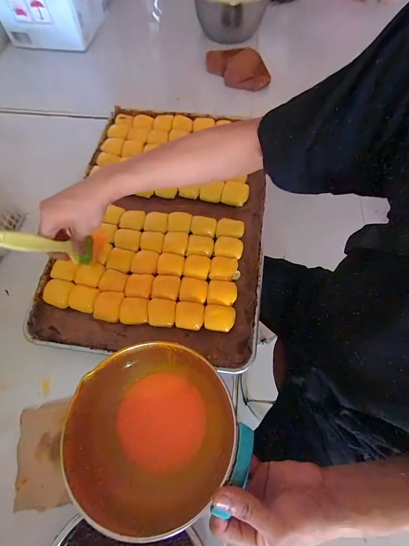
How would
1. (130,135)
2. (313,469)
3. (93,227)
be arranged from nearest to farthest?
1. (313,469)
2. (93,227)
3. (130,135)

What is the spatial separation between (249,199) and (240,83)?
436 millimetres

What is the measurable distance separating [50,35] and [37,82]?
168mm

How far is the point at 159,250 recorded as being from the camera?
50.2cm

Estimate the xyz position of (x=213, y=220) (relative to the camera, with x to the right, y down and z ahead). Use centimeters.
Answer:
(1.8, -10.6, 53.2)

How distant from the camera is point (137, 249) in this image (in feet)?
1.664

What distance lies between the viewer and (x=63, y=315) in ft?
1.514

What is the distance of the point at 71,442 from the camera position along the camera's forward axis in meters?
0.250

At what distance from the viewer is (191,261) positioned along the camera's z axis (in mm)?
494

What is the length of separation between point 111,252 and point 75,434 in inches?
12.76

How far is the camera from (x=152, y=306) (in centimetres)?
45.3

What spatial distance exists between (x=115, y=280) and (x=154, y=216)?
15.9 cm

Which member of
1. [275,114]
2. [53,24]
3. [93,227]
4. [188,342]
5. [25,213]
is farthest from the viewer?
[53,24]

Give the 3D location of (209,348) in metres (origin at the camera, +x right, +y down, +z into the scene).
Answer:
(0.008, 0.131, 0.430)

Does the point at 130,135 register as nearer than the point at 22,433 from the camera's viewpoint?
No

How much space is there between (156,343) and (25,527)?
343mm

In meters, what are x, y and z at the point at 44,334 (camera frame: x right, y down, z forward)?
(-0.286, 0.110, 0.443)

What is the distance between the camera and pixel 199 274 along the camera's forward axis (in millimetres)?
481

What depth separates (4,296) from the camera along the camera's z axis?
48.4cm

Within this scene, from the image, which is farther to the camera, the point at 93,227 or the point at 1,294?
the point at 1,294

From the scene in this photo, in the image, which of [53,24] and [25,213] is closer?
[25,213]

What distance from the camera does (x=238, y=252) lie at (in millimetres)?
495

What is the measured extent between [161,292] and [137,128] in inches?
17.19
